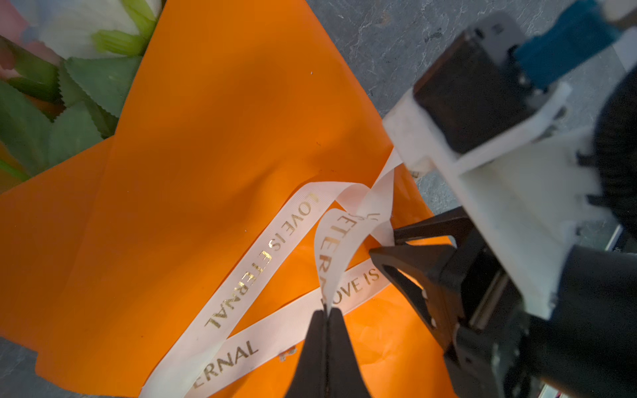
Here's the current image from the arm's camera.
Q1. How far into the scene is the point at (177, 169), counting from the camera in meters? Return JSON.
A1. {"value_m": 0.142}

Q2. What depth does the camera see the point at (314, 348) at in meters? Return JSON.
A2. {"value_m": 0.071}

Q3. Range to the point at (297, 322) in meters? Return JSON.
A3. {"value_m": 0.161}

Q4. Need to know the nearer one: the point at (463, 22) or the point at (165, 243). Return JSON.
A4. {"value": "point at (165, 243)"}

Q5. From where this photo was taken, how far away is the point at (94, 355) in meters? Return JSON.
A5. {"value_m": 0.135}

Q6. So how far away from us is the point at (201, 247) in this picture in meters? Return JSON.
A6. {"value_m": 0.149}

Q7. How far does the point at (177, 169) sit from the point at (201, 247) in meters? Return JSON.
A7. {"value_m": 0.049}

